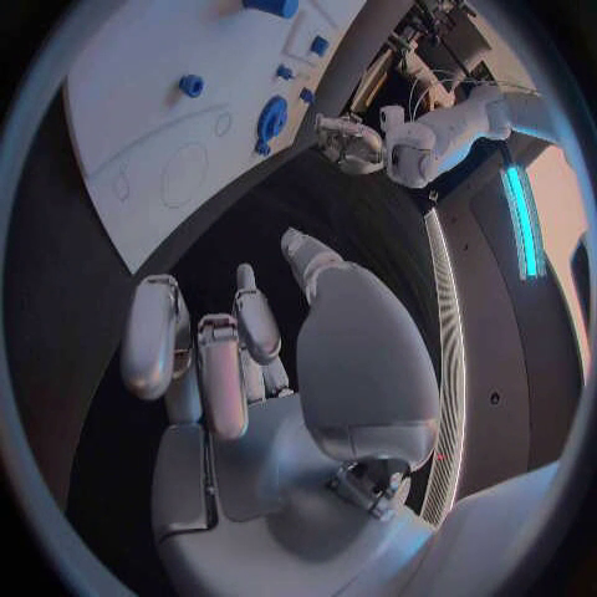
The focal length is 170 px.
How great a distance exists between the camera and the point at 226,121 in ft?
0.449

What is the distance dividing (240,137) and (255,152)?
0.062 metres

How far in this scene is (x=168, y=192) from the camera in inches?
5.04

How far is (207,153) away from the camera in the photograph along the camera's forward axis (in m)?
0.145

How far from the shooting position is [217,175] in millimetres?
187

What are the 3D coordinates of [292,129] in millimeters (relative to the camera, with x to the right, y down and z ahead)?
(-1, -291, 294)

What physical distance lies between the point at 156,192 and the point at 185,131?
0.052 metres

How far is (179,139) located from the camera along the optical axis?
0.102 m

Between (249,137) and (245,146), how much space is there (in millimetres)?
12

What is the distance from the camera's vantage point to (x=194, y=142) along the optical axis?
4.71 inches

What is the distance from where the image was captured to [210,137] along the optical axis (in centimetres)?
13.4

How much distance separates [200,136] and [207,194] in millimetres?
77

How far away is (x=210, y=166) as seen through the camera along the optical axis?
164mm

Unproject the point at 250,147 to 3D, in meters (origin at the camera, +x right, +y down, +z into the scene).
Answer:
(-0.065, -0.185, 0.213)

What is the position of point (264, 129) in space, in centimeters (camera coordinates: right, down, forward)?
(-4.1, -19.3, 19.2)

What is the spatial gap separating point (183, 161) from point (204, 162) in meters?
0.034

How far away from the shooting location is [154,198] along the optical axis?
0.379 ft

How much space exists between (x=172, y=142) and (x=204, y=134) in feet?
0.129
